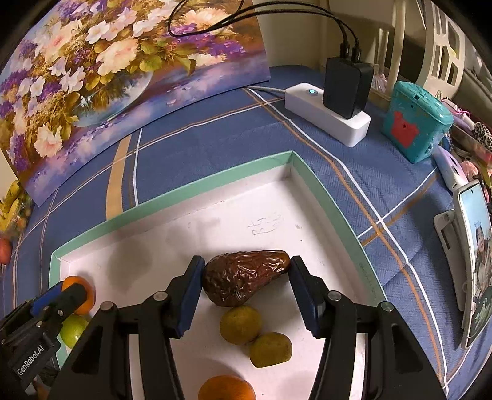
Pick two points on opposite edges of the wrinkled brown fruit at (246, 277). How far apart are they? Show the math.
True size ≈ 2.9 cm
Opposite edges: (243, 251), (249, 298)
Apparent size = √((249 − 243)² + (298 − 251)²) = 47 px
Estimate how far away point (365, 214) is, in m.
0.138
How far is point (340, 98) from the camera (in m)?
0.154
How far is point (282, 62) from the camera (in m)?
0.337
